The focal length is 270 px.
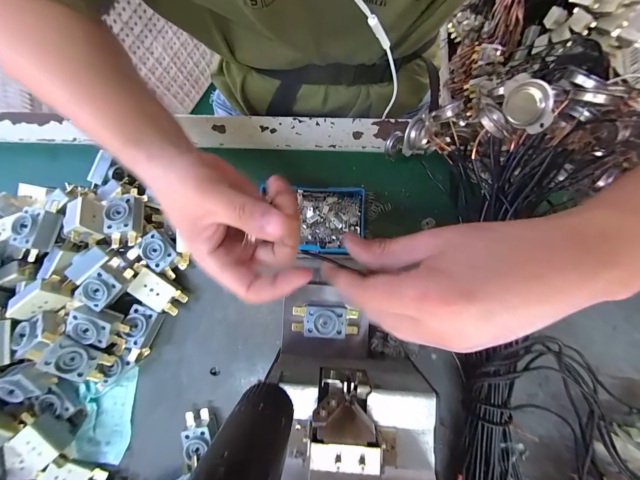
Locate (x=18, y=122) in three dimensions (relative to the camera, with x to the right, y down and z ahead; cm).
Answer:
(-37.0, -14.5, 33.2)

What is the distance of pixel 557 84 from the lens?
0.535 meters

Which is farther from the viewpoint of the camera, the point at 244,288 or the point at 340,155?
the point at 340,155

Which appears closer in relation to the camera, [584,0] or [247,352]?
[247,352]

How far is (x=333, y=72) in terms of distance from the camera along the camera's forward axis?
0.315 metres

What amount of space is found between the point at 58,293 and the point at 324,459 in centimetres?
27.2

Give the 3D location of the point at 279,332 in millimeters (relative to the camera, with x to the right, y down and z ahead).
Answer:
(-42, 95, 279)

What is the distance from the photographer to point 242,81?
0.347 meters

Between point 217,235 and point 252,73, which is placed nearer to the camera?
point 217,235

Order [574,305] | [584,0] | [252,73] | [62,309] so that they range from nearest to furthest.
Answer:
[574,305], [62,309], [252,73], [584,0]

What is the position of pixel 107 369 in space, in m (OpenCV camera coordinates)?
(-0.203, 0.124, 0.259)

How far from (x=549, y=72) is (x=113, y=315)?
0.818 meters

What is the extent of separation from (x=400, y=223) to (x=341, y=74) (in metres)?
0.188

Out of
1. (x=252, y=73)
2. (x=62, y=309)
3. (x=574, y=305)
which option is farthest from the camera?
(x=252, y=73)

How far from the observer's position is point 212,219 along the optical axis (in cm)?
16.4

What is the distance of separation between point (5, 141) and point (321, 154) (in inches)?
15.35

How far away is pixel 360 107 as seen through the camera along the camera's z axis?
13.28 inches

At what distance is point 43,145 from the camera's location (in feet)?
1.070

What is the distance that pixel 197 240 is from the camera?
0.562 feet

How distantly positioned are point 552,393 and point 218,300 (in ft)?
1.140

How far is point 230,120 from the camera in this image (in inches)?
12.91

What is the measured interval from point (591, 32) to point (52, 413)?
100.0 centimetres

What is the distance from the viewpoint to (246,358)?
278mm
